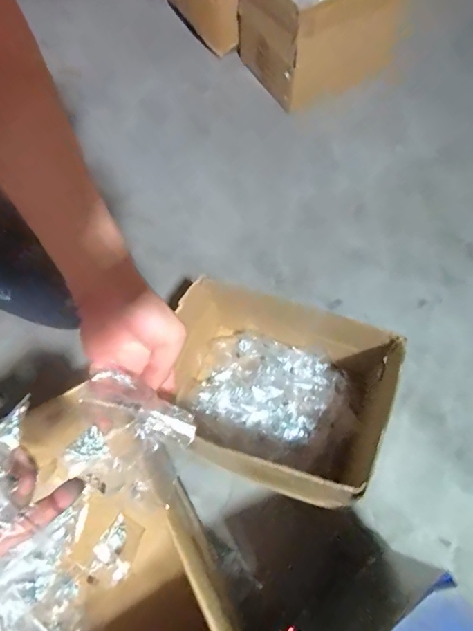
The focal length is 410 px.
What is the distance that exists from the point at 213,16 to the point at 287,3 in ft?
0.94

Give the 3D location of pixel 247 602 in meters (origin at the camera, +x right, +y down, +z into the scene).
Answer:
(0.017, 0.428, 0.617)

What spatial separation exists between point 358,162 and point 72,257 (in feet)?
2.85

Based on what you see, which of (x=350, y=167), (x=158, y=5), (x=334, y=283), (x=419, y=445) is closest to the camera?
(x=419, y=445)

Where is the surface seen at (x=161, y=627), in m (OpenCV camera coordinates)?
(-0.118, 0.490, 0.648)

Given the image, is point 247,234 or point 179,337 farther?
point 247,234

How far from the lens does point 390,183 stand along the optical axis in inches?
38.06

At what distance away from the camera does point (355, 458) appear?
58.6 cm

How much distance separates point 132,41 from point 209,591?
4.804 feet

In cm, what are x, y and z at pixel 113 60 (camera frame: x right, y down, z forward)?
(-39.3, -81.5, 132.0)

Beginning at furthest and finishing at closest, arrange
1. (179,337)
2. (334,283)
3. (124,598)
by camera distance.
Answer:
(334,283) → (124,598) → (179,337)

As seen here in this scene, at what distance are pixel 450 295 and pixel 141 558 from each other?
74.1cm

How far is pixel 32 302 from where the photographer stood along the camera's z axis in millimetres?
604

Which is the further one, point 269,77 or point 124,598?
point 269,77

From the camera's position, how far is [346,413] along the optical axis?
70.3 cm

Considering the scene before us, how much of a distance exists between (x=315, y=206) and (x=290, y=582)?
0.80 m

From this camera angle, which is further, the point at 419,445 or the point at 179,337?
the point at 419,445

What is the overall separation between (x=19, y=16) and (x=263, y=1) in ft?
2.71

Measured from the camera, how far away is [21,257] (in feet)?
1.88

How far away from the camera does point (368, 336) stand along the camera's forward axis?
585 millimetres

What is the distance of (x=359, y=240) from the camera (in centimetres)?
94.6

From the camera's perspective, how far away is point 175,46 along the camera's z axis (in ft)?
4.09

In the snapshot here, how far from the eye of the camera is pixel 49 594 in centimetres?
63.0
